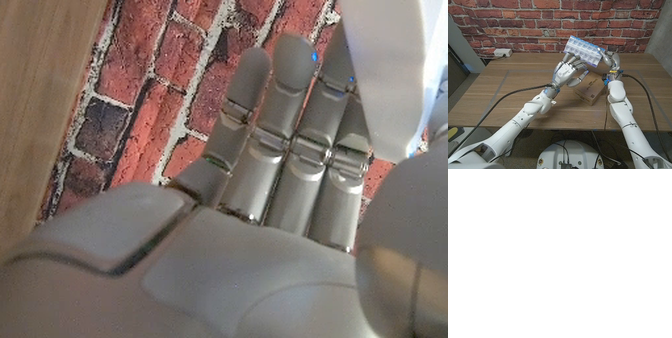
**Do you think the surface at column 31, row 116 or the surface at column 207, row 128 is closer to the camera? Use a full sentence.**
Comparing the surface at column 31, row 116 and the surface at column 207, row 128, the smaller distance from the camera belongs to the surface at column 31, row 116.

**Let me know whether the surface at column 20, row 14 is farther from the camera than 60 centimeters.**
No

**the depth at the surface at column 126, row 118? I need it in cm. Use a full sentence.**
Looking through the camera, the surface at column 126, row 118 is about 53.4 centimeters away.

